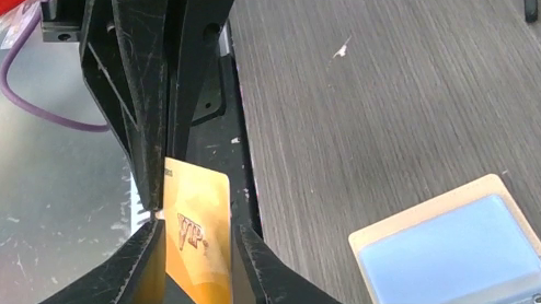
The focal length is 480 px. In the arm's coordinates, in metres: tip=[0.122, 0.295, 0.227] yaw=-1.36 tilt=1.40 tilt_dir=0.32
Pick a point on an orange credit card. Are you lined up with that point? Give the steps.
Orange credit card: at (196, 187)
Going straight down, the gripper lands at: (215, 243)
Gap right in the image ≈ -0.006 m
Gap up in the image ≈ 0.022 m
Image right, in the arm's axes = (cos(yaw), sin(yaw)) = (cos(-1.36), sin(-1.36)) = (0.209, -0.978)
Image up, in the arm's axes = (-sin(yaw), cos(yaw)) = (0.978, 0.209)
Move = gap right × image right + gap up × image up = -0.006 × (0.209, -0.978) + 0.022 × (0.978, 0.209) = (0.020, 0.010) m
New position = tip + move = (0.122, 0.295) + (0.020, 0.010) = (0.142, 0.305) m
Distance to move = √(0.020² + 0.010²) = 0.022 m
Lined up (within 0.02 m)? 0.022 ≥ 0.02, so no
